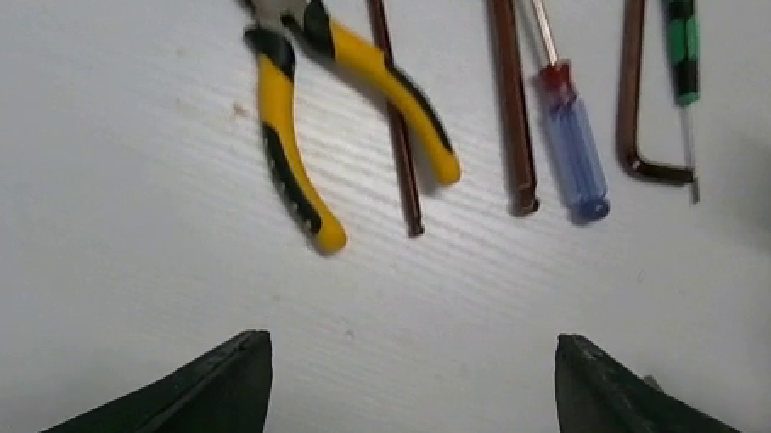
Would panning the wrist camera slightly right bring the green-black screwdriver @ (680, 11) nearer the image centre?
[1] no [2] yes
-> [2] yes
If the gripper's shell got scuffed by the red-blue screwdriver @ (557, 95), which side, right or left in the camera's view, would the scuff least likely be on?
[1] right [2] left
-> [2] left
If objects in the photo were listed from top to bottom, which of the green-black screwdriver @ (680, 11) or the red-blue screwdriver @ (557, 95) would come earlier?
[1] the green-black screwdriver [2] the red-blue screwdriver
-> [1] the green-black screwdriver
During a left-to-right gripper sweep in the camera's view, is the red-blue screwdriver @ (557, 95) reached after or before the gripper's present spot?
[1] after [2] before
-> [1] after
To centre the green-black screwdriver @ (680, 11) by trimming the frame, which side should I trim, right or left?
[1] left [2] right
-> [1] left
